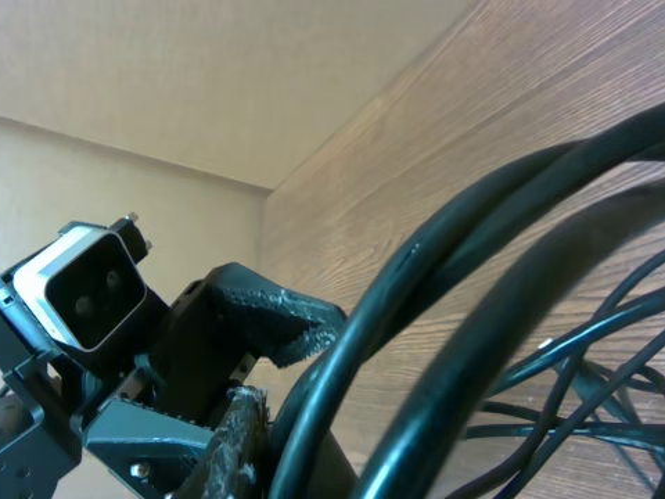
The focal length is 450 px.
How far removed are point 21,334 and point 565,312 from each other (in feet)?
1.32

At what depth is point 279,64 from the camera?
671mm

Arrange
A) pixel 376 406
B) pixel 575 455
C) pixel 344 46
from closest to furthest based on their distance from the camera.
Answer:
pixel 575 455, pixel 376 406, pixel 344 46

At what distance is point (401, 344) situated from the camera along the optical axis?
0.58 meters

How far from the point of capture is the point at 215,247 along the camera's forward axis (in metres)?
1.06

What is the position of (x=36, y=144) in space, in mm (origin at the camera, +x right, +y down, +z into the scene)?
(-641, -227, 910)

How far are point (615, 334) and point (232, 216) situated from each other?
883 millimetres

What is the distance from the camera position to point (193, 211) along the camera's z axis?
1.05 metres

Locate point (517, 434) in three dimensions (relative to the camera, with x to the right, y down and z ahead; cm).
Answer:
(16.2, 16.3, 41.5)

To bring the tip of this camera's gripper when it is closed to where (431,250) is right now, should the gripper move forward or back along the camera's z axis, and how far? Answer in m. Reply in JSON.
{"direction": "back", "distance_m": 0.018}

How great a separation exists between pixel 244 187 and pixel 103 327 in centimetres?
97.4

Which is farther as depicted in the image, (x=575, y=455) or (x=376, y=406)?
(x=376, y=406)

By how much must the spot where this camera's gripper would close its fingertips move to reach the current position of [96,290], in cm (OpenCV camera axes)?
(-9.3, -1.6, 9.3)

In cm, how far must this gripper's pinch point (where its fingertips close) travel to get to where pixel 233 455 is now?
3.1

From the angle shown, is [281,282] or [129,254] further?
[281,282]

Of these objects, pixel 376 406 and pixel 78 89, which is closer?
pixel 376 406

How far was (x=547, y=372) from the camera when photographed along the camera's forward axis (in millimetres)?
404

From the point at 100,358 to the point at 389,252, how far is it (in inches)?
18.52

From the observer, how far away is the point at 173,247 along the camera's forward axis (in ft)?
3.30

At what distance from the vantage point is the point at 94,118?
80.9cm

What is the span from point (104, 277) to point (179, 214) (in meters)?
0.89

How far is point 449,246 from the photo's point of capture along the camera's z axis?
0.08 metres

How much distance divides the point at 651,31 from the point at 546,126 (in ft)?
0.33

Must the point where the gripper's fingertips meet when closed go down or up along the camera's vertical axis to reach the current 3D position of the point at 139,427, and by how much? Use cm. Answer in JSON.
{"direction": "down", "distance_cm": 3.4}

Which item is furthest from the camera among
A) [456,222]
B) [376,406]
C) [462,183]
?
[376,406]

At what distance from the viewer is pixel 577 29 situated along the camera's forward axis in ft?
1.43

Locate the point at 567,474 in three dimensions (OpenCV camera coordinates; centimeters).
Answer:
(18.4, 17.8, 37.5)
